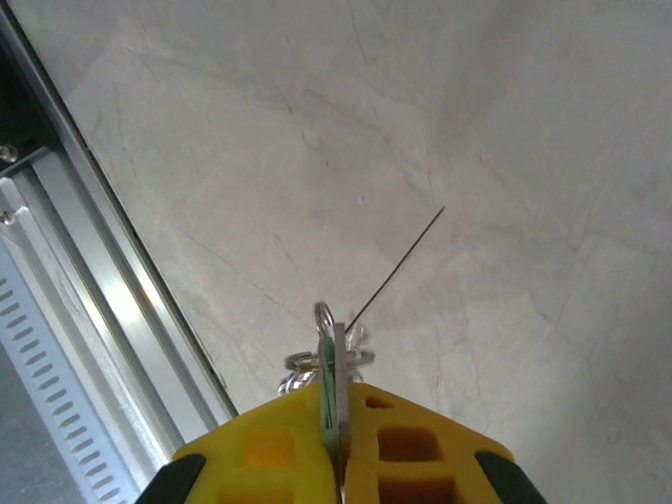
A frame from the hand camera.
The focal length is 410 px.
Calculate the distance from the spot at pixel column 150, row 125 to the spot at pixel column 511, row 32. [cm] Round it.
About 28 cm apart.
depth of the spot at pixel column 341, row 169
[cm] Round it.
31 cm.
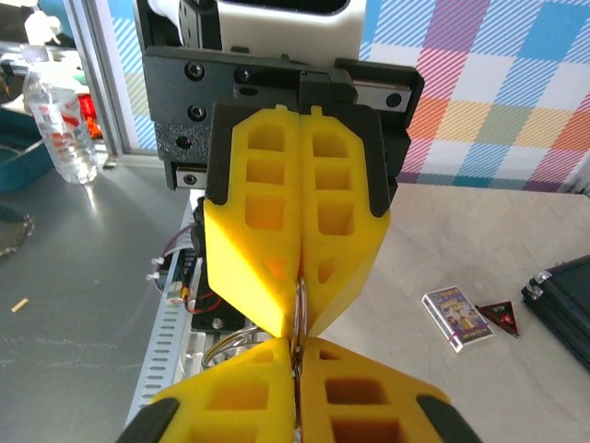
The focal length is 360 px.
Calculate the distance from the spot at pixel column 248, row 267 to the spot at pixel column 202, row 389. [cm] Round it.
About 3 cm apart.
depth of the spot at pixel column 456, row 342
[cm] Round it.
48 cm.
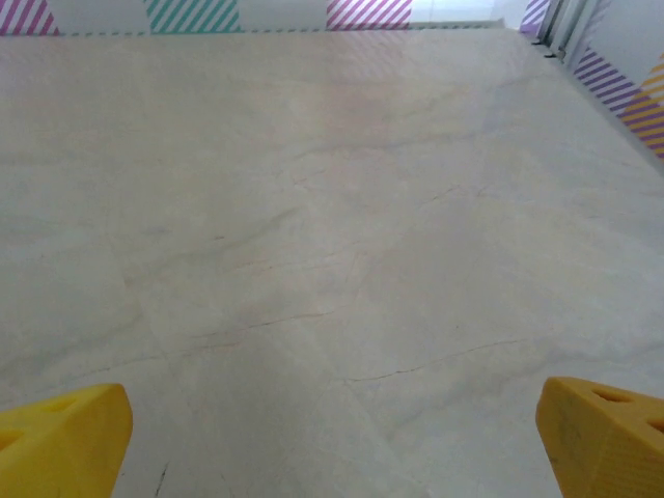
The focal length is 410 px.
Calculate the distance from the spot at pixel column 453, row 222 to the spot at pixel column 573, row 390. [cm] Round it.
About 16 cm apart.
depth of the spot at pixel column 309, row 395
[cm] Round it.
16 cm.
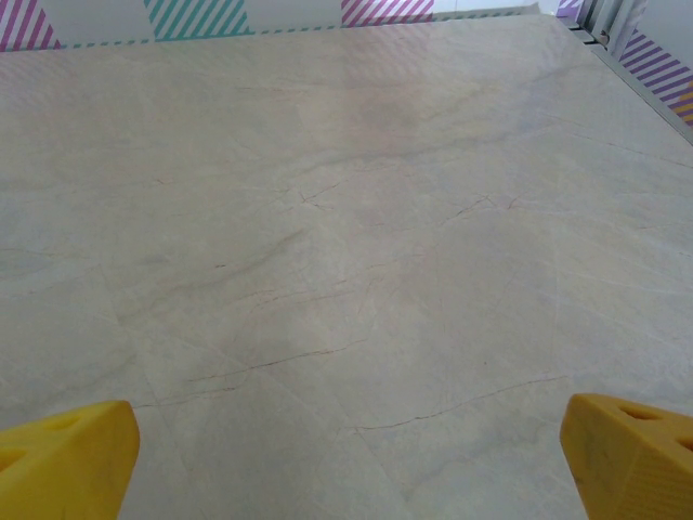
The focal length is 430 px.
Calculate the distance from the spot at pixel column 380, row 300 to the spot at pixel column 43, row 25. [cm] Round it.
About 41 cm apart.
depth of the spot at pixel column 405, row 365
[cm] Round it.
17 cm.
